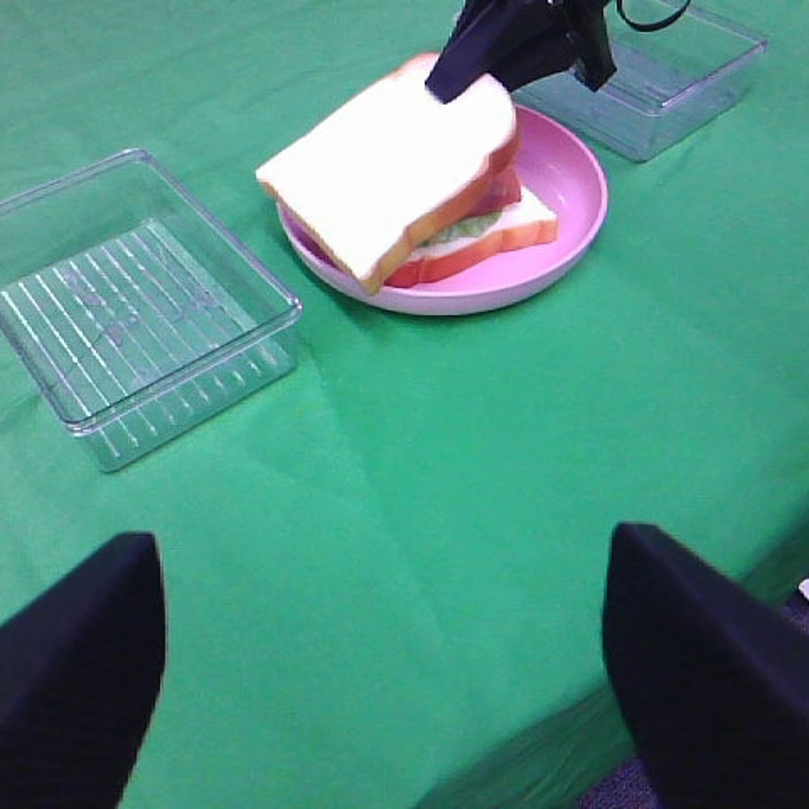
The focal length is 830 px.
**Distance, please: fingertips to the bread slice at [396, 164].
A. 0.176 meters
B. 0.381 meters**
B

